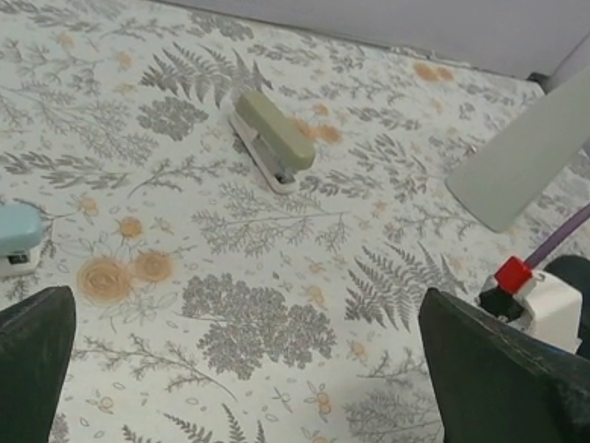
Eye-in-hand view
If you measured from the camera, would pixel x=586, y=419 or pixel x=395, y=228 be closer?
(A) pixel x=395, y=228 (B) pixel x=586, y=419
B
Who's farther from the camera here, pixel x=495, y=49 or pixel x=184, y=413?
(A) pixel x=495, y=49 (B) pixel x=184, y=413
A
Report the depth value at pixel x=116, y=20.
(A) 113.3cm (B) 61.8cm
B
I'd like the distance from the camera to pixel x=117, y=369.
(A) 160.5cm (B) 39.5cm (C) 323.4cm (D) 79.6cm
B
Please estimate how far pixel x=117, y=369 lies from pixel x=586, y=419.
(A) 64.1cm (B) 36.1cm
B
Pixel x=563, y=273: less than 40cm from camera?
(A) Yes (B) No
B
Kindly provide the distance between pixel x=116, y=20 and pixel x=495, y=49.
(A) 240.8cm (B) 119.6cm (C) 59.4cm (D) 29.5cm
C
